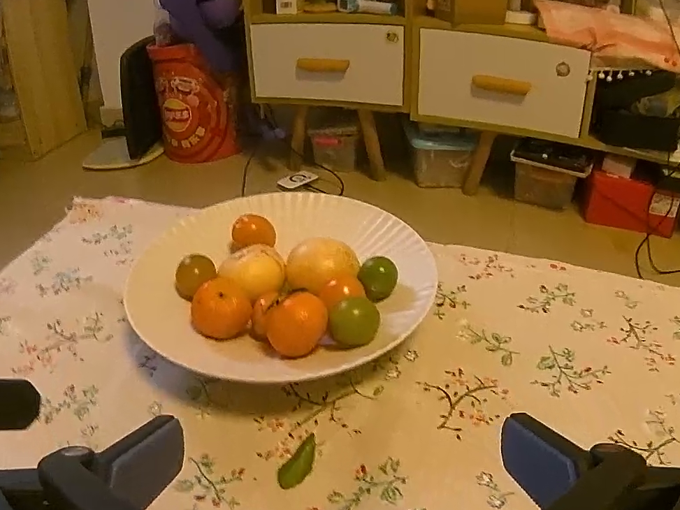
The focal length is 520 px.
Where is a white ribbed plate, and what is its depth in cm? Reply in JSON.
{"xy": [158, 314], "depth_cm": 32.1}
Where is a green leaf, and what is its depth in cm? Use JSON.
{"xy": [290, 476], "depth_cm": 26.5}
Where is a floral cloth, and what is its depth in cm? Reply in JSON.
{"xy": [662, 372], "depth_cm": 30.6}
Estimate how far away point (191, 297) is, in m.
0.35
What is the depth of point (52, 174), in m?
1.44
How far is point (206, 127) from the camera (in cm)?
133.0
